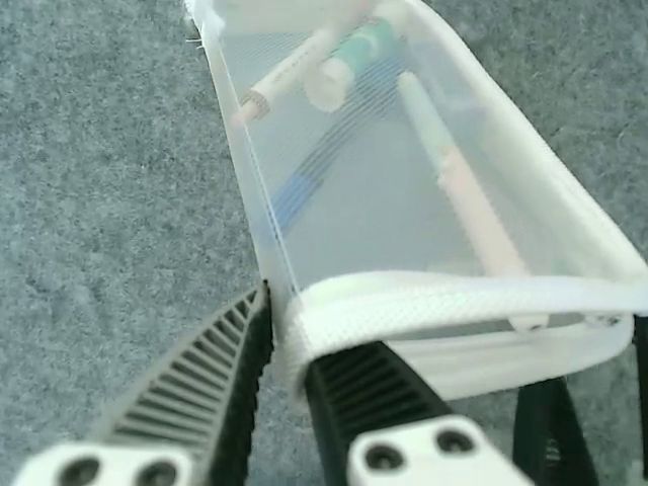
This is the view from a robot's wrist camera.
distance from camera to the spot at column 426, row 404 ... 8.9cm
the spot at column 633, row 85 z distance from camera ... 30.8cm
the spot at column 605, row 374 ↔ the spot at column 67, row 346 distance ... 32.5cm
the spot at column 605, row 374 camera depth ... 29.2cm
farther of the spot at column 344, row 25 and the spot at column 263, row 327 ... The spot at column 344, row 25
